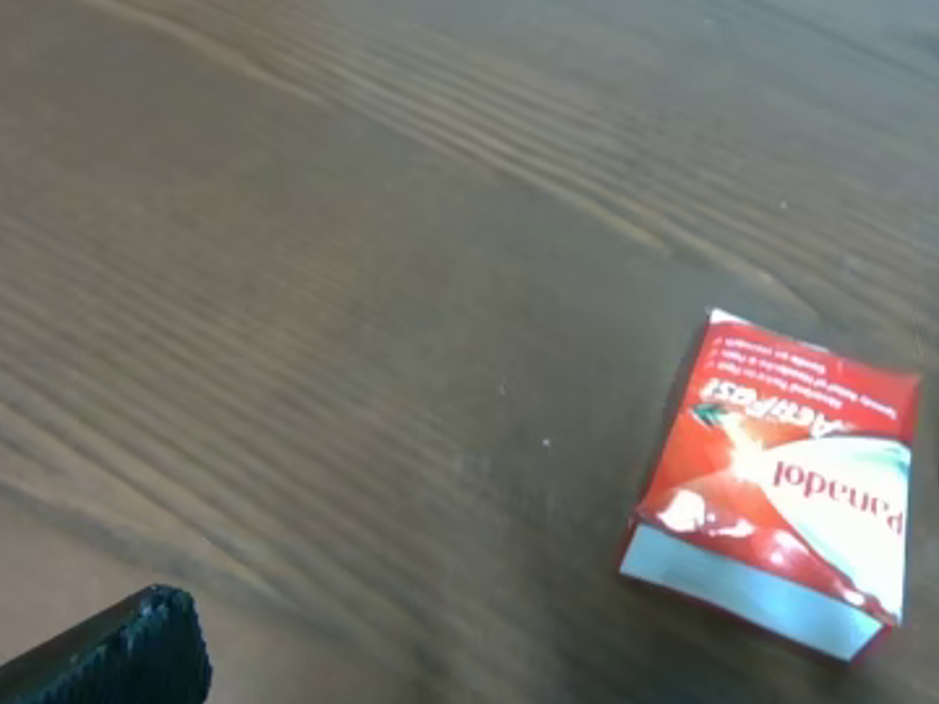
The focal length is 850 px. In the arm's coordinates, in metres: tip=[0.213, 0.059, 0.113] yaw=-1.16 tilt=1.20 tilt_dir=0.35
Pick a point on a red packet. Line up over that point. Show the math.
Red packet: pixel (773, 512)
Spot straight below the gripper: below the image
Offset right in the image: about 0.066 m
Offset up in the image: about 0.075 m
Image right, in the arm's axes = (cos(yaw), sin(yaw)) = (cos(-1.16), sin(-1.16)) = (0.399, -0.917)
Image up, in the arm's axes = (-sin(yaw), cos(yaw)) = (0.917, 0.399)
Move = offset right * image right + offset up * image up = 0.066 * (0.399, -0.917) + 0.075 * (0.917, 0.399) = (0.095, -0.031) m
Target = tip + move = (0.213, 0.059) + (0.095, -0.031) = (0.308, 0.028) m
Length of the move = sqrt(0.095^2 + (-0.031)^2) = 0.100 m
Lined up before the move (within 0.02 m)? 0.100 >= 0.02, so no
